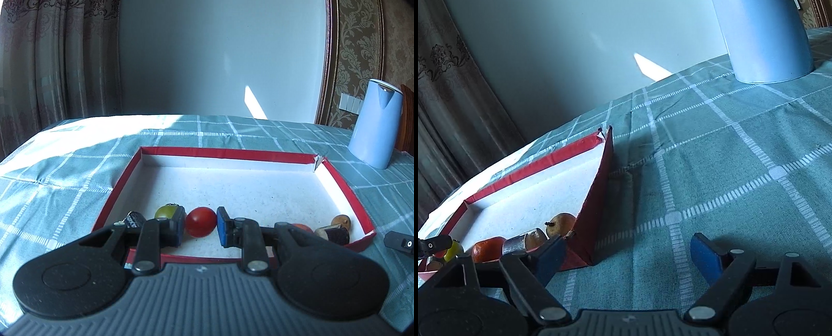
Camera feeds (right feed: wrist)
Find the distance between the spot at pixel x=695, y=84 and the camera. Roughly is fine.
=> 18 in
Calculate the distance from the spot at pixel x=785, y=17 to the spot at pixel x=754, y=207. Roughly is fine.
=> 12 in
Length of the straight line joining the blue kettle at x=763, y=20 and the spot at pixel x=711, y=136? Roughly is fine.
=> 8 in
